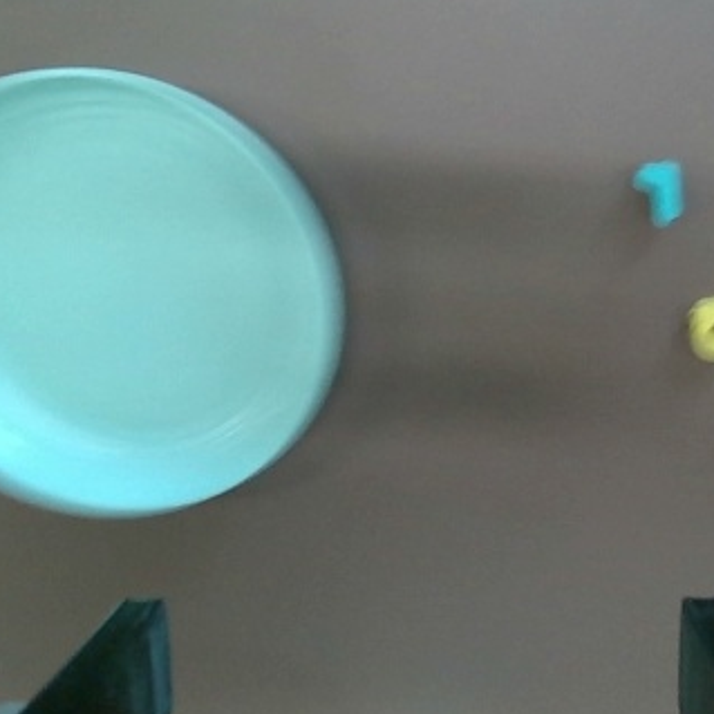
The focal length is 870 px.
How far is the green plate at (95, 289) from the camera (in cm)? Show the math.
Real size ≈ 19.8 cm
Opposite edges: (95, 70), (95, 515)
Apparent size = 515 − 70 = 445 px
Distance = focal length × real size ÷ apparent size = 870 × 19.8 ÷ 445 = 38.7 cm
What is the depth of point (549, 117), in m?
0.374
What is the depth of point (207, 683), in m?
0.445
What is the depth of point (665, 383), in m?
0.409
